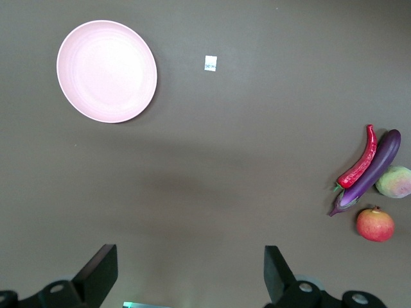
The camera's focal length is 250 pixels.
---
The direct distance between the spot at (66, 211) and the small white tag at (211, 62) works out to 19.2 inches.
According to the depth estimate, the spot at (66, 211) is 23.5 inches from the camera.
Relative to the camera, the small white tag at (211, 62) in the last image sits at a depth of 20.8 inches.
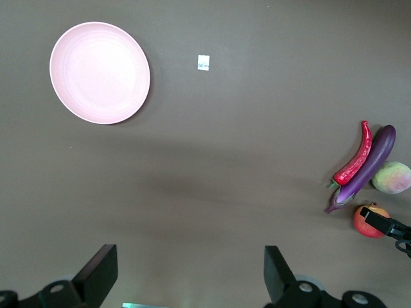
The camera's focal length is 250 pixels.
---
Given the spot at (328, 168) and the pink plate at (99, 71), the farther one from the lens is the spot at (328, 168).
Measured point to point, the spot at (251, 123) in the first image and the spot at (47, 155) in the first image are 18.5 inches apart.
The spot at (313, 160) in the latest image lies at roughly 23.5 inches from the camera.
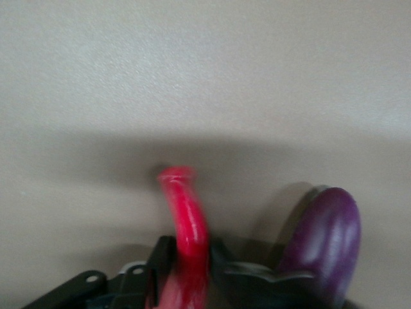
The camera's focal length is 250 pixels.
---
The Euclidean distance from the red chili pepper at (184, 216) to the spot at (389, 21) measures 6.6 inches.
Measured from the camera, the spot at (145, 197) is 5.8 inches away.
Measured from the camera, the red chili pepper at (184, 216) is 5.3 inches away.
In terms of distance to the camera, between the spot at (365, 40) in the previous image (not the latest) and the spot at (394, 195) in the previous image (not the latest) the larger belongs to the spot at (394, 195) in the previous image (not the latest).
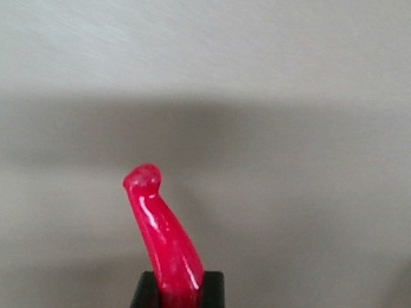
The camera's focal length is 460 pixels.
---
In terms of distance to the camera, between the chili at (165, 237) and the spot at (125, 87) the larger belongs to the spot at (125, 87).
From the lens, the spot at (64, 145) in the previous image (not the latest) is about 5.4 inches away.
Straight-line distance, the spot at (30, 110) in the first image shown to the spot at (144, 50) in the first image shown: 11.2 inches.
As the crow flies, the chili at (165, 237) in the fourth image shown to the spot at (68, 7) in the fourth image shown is 4.0 inches.
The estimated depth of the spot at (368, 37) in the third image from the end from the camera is 21.0 inches.
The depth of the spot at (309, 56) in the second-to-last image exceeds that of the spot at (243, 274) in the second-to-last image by 1.2 inches.
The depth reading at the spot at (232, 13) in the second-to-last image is 5.4 inches.
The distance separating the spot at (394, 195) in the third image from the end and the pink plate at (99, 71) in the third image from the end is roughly 30.1 inches.
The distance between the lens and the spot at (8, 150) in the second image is 21.9 inches.
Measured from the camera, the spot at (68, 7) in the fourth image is 7.2 inches away.
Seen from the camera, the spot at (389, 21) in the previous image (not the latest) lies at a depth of 5.9 inches.
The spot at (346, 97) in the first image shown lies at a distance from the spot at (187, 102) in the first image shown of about 14.2 inches.
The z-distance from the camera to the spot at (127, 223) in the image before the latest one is 5.9 inches.
